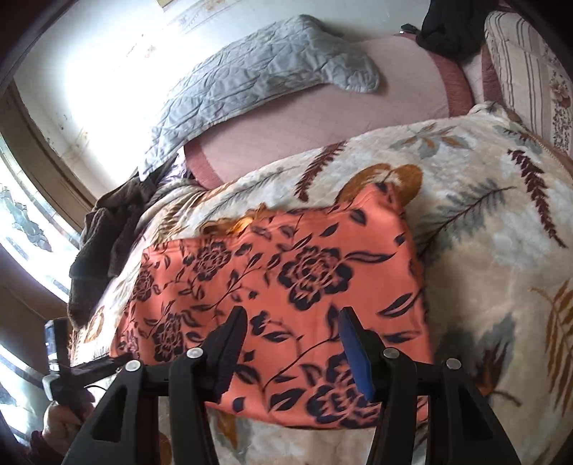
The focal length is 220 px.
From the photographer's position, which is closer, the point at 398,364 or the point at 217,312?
the point at 398,364

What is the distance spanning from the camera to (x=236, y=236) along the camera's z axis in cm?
31.8

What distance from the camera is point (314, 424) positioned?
0.130 m

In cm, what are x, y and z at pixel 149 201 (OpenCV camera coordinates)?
(-45.5, -16.3, 58.9)

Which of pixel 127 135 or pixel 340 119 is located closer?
pixel 340 119

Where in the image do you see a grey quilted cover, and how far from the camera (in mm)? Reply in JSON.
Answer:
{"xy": [258, 79], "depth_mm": 324}

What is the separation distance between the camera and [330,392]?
0.468ft

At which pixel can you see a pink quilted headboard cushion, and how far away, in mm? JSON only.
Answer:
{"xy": [322, 118], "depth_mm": 415}

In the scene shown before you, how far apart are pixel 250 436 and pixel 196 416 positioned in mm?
182

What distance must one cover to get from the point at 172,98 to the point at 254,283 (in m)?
0.575

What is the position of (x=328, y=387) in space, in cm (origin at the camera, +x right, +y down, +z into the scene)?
(3.0, 10.6, 14.6)

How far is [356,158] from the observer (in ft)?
1.156

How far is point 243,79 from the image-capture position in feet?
1.060

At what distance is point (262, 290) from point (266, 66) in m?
0.402

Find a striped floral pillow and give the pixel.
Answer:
[534, 79]

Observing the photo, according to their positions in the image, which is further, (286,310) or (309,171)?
(309,171)

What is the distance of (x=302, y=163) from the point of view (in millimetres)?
414

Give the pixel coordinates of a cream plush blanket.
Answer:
[484, 222]

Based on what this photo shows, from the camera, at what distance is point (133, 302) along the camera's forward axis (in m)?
0.300

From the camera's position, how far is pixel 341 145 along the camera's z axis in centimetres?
41.3

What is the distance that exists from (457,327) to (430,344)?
5.1cm
